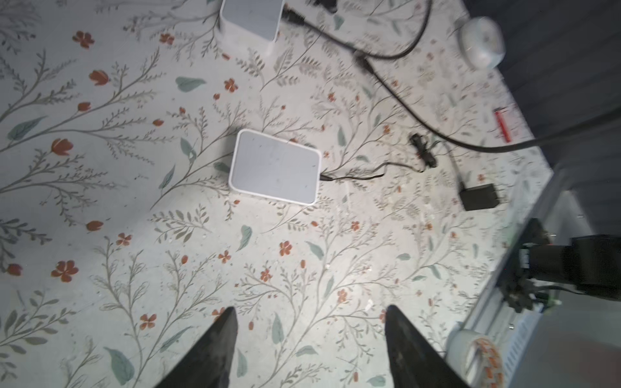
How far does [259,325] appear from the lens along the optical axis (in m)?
0.24

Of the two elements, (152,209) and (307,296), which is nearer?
(152,209)

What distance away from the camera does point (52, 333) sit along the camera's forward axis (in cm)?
18.0

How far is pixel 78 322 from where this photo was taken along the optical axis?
7.36 inches

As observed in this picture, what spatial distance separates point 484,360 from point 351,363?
9.62 inches

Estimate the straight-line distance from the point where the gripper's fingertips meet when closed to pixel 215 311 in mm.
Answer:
177

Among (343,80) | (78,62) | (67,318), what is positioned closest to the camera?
(67,318)

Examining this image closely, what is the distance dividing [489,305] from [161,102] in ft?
1.88

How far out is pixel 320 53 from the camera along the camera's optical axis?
1.097ft

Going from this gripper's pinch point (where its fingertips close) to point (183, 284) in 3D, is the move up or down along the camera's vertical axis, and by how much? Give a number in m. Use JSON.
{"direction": "down", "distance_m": 0.034}

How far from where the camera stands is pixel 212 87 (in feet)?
0.86

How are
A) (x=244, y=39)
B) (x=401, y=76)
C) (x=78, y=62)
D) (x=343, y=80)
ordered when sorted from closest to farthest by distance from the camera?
1. (x=78, y=62)
2. (x=244, y=39)
3. (x=343, y=80)
4. (x=401, y=76)

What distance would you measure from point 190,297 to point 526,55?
0.80m

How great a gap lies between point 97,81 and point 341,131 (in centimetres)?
28.2

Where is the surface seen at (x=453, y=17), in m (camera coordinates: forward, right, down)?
(0.492, 0.324, -0.373)

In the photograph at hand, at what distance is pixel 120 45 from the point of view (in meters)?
0.23

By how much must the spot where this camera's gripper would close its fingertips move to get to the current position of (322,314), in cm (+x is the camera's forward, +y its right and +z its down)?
(17.5, 1.6, 8.7)

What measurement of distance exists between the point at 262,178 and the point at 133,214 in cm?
12.9

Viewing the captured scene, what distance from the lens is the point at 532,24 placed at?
0.48 meters

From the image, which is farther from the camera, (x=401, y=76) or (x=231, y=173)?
(x=401, y=76)

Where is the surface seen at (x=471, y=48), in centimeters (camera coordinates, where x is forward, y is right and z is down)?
(46.2, 34.2, -28.8)

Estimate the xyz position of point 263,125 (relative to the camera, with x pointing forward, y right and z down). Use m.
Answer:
(0.281, -0.060, -0.082)

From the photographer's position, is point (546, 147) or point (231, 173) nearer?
point (231, 173)

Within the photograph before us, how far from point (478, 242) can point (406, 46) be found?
0.37 m

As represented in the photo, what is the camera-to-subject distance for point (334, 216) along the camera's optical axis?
11.70 inches

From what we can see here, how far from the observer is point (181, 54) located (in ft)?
0.84

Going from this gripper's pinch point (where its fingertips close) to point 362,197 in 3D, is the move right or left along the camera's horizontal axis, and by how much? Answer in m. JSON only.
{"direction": "right", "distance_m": 0.076}
